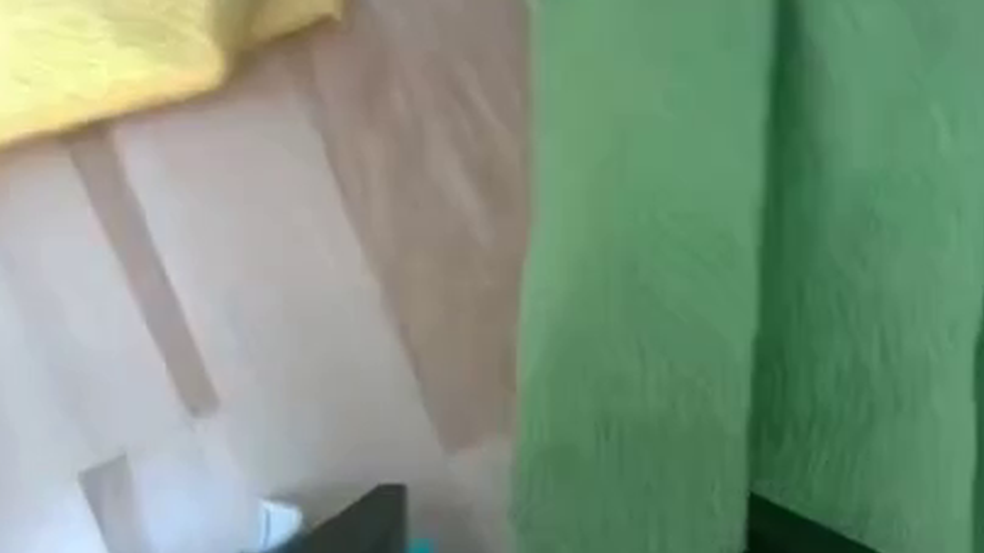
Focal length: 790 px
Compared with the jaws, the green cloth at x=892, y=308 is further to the right in the image.
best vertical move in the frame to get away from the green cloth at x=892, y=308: down
